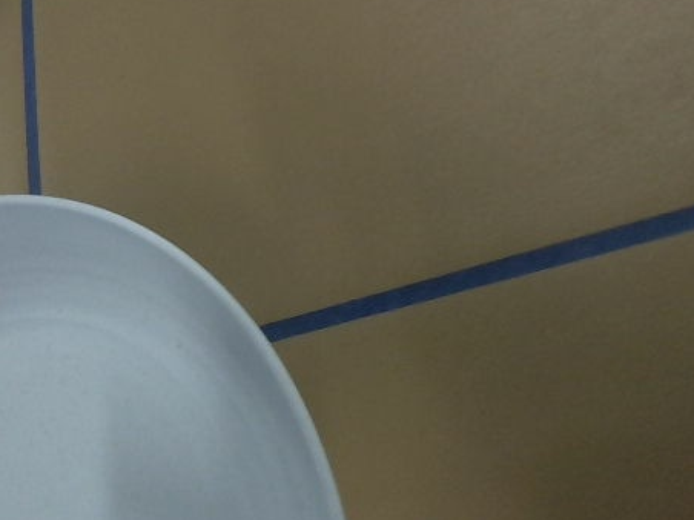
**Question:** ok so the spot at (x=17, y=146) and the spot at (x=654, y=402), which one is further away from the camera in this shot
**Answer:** spot at (x=17, y=146)

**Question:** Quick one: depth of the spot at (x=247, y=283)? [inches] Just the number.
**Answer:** 14.6

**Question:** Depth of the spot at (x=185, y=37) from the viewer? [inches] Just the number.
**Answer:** 16.9

